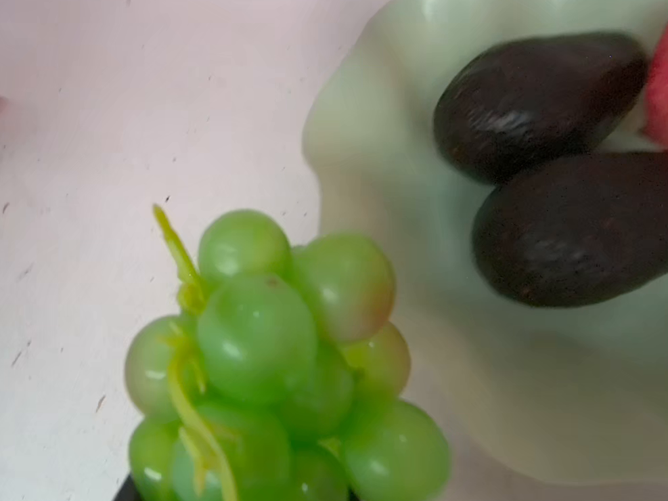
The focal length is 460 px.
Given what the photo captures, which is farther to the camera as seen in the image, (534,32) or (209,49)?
(209,49)

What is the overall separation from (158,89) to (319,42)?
122mm

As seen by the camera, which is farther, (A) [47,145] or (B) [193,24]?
(B) [193,24]

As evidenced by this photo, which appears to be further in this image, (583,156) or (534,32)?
(534,32)

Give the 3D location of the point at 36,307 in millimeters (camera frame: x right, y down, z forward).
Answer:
(-193, 35, 265)

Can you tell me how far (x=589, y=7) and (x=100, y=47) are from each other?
13.03 inches

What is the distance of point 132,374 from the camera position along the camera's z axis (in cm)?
8.3

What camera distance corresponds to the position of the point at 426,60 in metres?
0.253

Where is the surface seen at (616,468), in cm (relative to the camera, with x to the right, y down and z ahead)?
(8.4, 6.3, 16.7)

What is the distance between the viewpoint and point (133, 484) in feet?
0.263

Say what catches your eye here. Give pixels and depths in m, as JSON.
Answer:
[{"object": "fruit bowl", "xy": [659, 390], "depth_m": 0.214}]

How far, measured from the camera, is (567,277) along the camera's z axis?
0.201 meters

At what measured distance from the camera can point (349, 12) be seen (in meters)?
0.325

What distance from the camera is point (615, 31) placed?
0.805ft

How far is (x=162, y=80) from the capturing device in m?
0.323

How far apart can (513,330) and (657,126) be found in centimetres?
9.7

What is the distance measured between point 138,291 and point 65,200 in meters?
0.096

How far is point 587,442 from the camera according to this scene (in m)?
0.179
